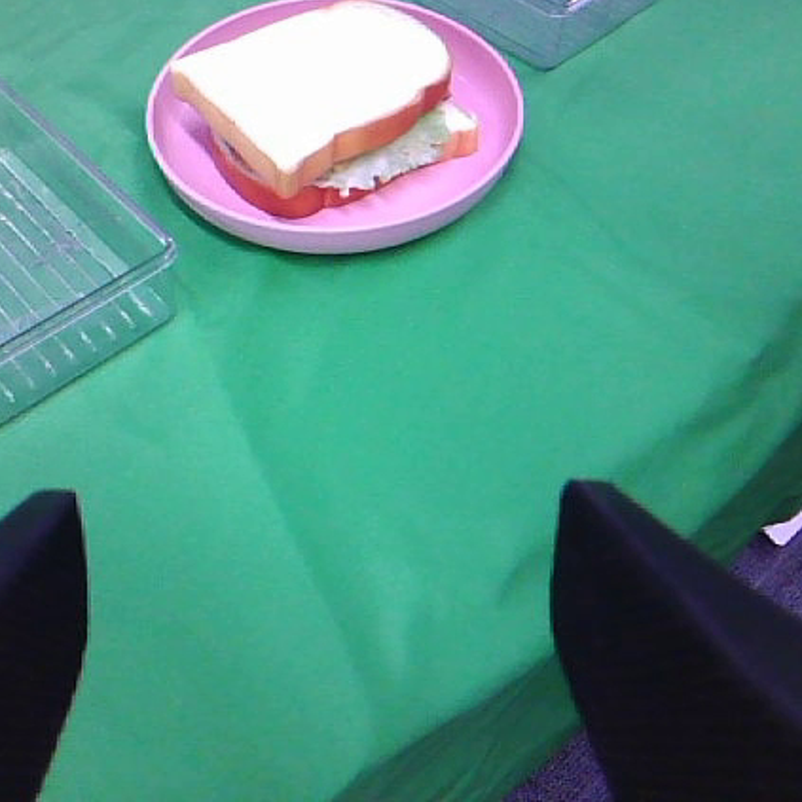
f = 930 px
Tell me if the tool tip is pointed at the bread slice at (321,86) with no more than 2.2 cm of miss. Reply YES or NO.
YES
Could you work out how far sideways the hand must move to line up with the green cloth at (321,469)?
0.6 cm to the right
Is the bread slice at (321,86) still farther away than 80 cm along the line the tool tip is pointing? Reply YES or NO.
NO
